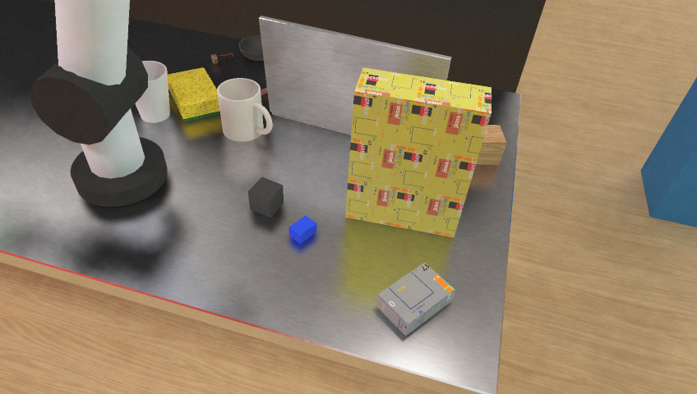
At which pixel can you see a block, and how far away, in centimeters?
(302, 229), 72.0 centimeters

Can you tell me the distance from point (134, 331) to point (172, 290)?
802 mm

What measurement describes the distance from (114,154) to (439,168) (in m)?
0.456

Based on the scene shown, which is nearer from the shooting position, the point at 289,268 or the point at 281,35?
the point at 289,268

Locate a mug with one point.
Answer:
(242, 112)

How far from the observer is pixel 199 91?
924mm

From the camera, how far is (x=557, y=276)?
155.5cm

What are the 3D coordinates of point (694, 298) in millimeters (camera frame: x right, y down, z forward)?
(1035, 303, 1523)

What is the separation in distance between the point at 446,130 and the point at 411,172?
8.4cm

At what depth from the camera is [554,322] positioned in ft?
4.709

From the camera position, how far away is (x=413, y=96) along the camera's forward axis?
2.003 ft

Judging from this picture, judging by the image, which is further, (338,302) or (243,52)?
(243,52)

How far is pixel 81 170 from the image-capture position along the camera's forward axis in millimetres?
761

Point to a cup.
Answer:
(155,93)

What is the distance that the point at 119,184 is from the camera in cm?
74.4

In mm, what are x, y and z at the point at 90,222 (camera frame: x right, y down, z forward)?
(-371, 37, 734)

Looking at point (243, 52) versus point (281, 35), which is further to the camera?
point (243, 52)

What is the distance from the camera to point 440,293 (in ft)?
2.117

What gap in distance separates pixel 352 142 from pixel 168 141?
377 millimetres

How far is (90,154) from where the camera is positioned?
72.4 centimetres
